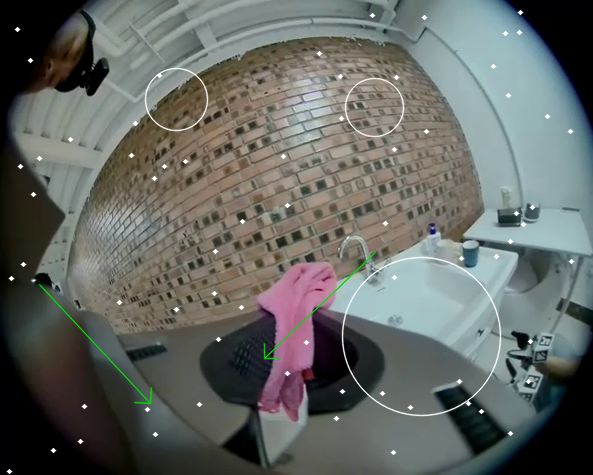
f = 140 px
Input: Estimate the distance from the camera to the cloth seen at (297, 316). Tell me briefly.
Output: 9.1 cm from the camera.
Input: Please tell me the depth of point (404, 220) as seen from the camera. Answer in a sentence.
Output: It's roughly 64.9 cm from the lens.
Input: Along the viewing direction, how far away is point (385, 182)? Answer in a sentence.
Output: It's roughly 62.4 cm from the lens.
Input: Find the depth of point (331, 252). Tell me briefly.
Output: Estimated at 66.6 cm.
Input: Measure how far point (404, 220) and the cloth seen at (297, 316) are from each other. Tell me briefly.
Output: Straight line: 82.5 cm.
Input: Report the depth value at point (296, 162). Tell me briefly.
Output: 61.2 cm, roughly.
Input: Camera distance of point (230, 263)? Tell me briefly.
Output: Estimated at 67.0 cm.
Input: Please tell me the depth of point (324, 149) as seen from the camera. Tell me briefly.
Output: 60.4 cm or so.
